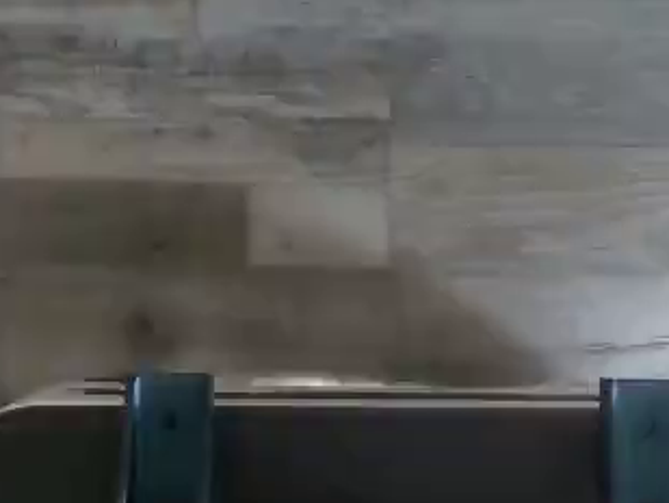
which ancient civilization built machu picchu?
the inca
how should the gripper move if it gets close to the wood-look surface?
lower it slowly and gently so the fingers don't scrape the surface.
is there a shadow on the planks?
yes, there is
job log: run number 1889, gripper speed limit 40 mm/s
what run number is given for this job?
the run number is 1889.
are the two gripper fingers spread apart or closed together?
they're spread apart, with a wide gap between them.
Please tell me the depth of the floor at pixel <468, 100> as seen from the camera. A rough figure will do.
Approx. 0.99m
